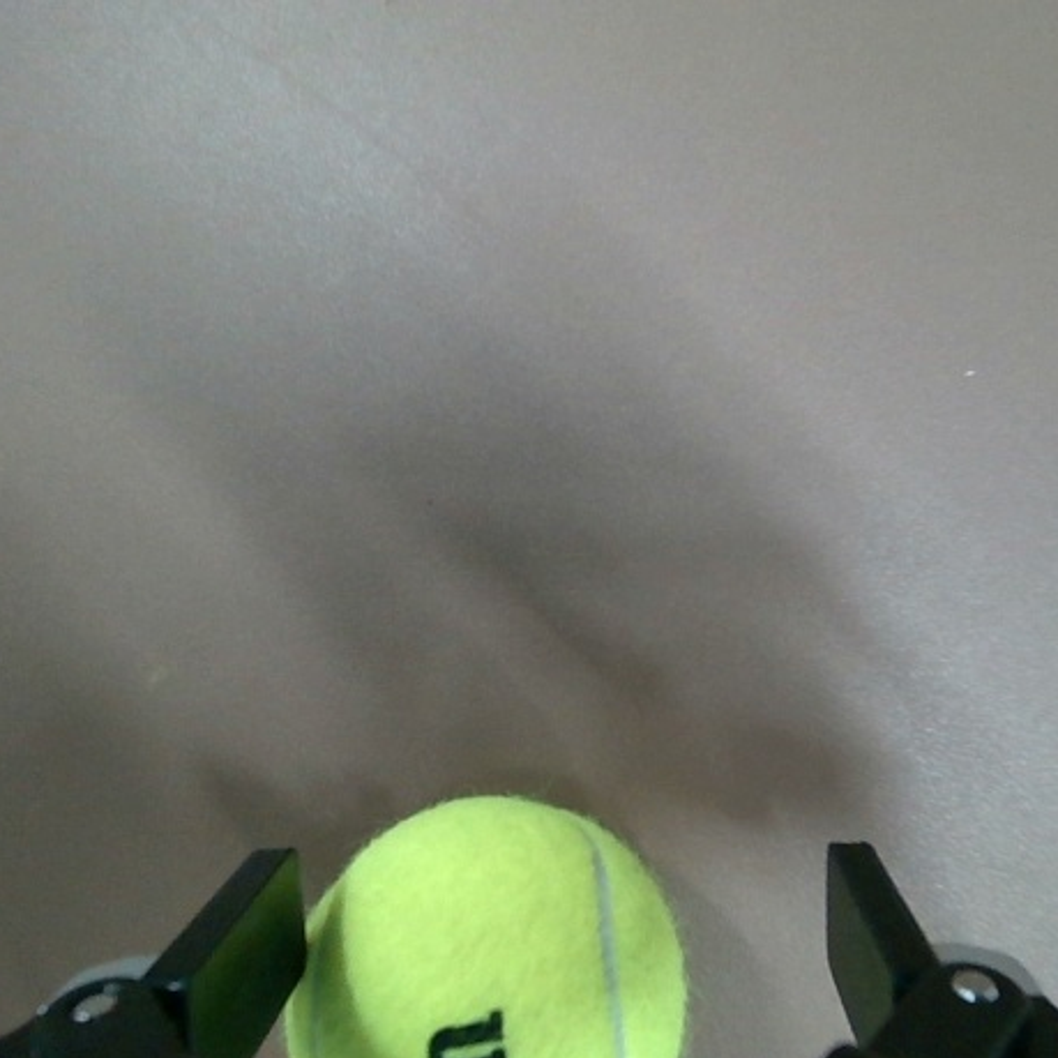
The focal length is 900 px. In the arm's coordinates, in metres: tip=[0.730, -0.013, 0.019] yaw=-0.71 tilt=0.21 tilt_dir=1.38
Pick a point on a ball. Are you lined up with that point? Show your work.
Ball: at (485, 960)
Going straight down, the gripper lands at: (566, 881)
Offset right in the image ≈ -0.006 m
Offset up in the image ≈ -0.001 m
Image right, in the arm's axes = (cos(yaw), sin(yaw)) = (cos(-0.71), sin(-0.71)) = (0.758, -0.652)
Image up, in the arm's axes = (-sin(yaw), cos(yaw)) = (0.652, 0.758)
Move = offset right · image right + offset up · image up = -0.006 · (0.758, -0.652) + (-0.001) · (0.652, 0.758) = (-0.005, 0.003) m
New position = tip + move = (0.730, -0.013) + (-0.005, 0.003) = (0.725, -0.010) m
Length of the move = √((-0.005)² + 0.003²) = 0.006 m
Lined up (within 0.02 m)? 0.006 < 0.02, so yes
